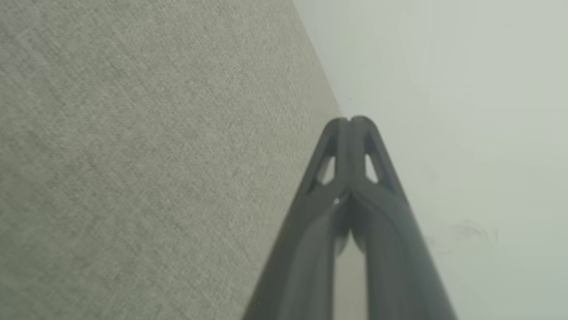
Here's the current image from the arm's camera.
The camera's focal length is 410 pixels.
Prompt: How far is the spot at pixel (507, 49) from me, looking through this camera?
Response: 57.6 centimetres

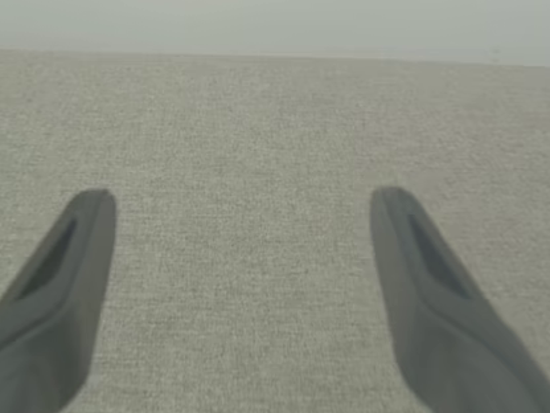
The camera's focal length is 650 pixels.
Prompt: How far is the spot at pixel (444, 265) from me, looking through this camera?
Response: 8.6 centimetres

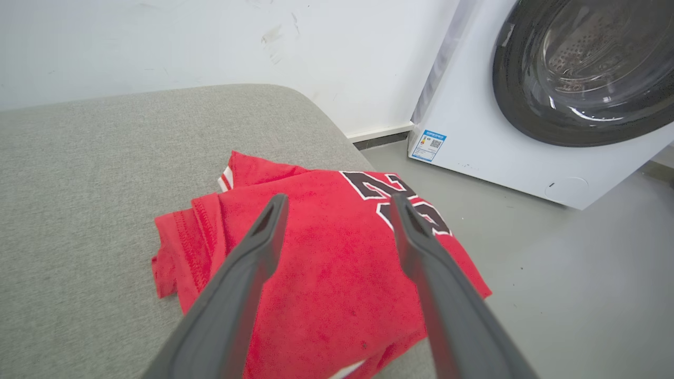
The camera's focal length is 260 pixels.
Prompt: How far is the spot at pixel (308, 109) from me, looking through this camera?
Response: 38.3 centimetres

